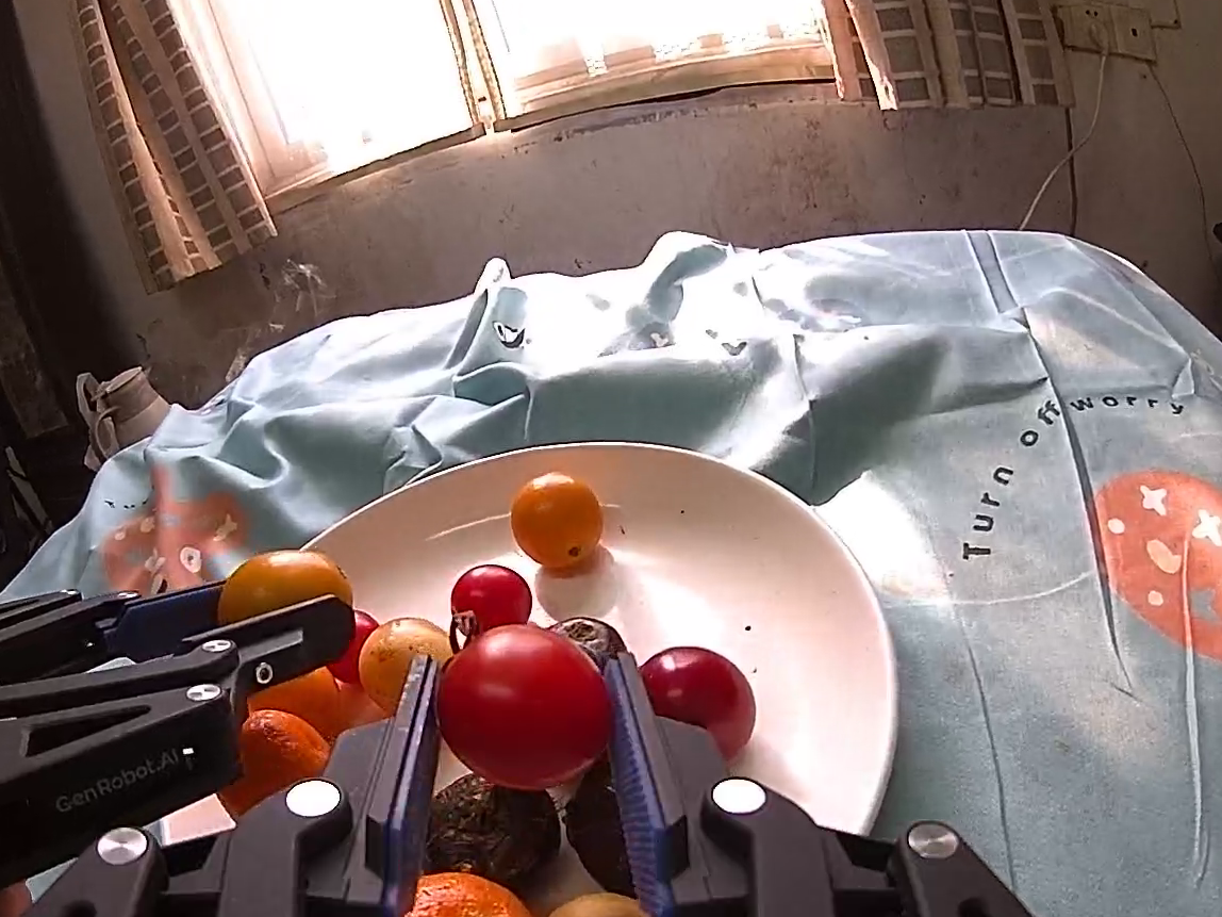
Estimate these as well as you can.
(1) Check this for me: is the red tomato located at column 522, row 700 wider than 1.2cm?
Solution: Yes.
(2) To get to the white plate located at column 716, row 560 in this view, which way must the red tomato located at column 522, row 700 slide, left or right?
Solution: right
(3) To land on the white plate located at column 716, row 560, should the red tomato located at column 522, row 700 move up or down on screen?
Solution: up
(4) If a person carried the white plate located at column 716, row 560 to the red tomato located at column 522, row 700, would they be moving it farther from the camera or closer to the camera?
Solution: closer
